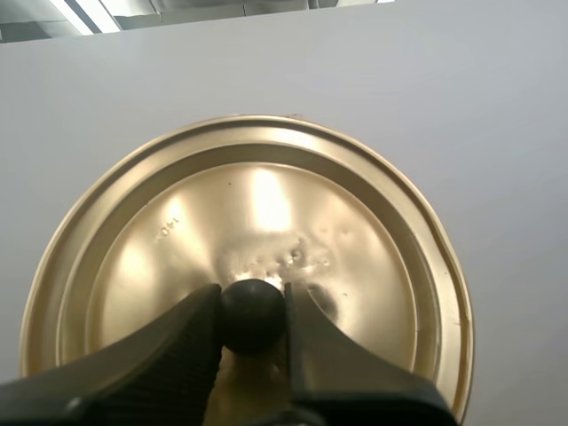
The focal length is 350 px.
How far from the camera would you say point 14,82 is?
1.138 ft

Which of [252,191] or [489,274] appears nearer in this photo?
[252,191]

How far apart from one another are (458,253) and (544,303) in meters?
0.133

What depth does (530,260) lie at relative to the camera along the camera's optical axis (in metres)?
0.413

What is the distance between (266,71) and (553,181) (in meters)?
0.360

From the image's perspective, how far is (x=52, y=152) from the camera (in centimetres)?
35.5

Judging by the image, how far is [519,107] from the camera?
1.299ft

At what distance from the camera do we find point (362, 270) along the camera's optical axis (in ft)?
0.510

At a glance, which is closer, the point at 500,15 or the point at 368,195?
the point at 368,195

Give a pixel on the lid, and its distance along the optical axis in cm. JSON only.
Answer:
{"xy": [256, 232], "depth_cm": 15.6}

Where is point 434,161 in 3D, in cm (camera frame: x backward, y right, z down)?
(-39.2, 16.4, -5.8)

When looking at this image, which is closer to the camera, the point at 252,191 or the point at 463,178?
the point at 252,191

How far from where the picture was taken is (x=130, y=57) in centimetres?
35.5

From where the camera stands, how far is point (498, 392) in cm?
42.3

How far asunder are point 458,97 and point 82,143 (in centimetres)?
41.3

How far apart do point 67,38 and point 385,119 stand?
13.55 inches

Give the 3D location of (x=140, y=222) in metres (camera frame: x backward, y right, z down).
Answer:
(-0.155, -0.067, 0.005)

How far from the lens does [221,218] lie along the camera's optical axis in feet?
0.514
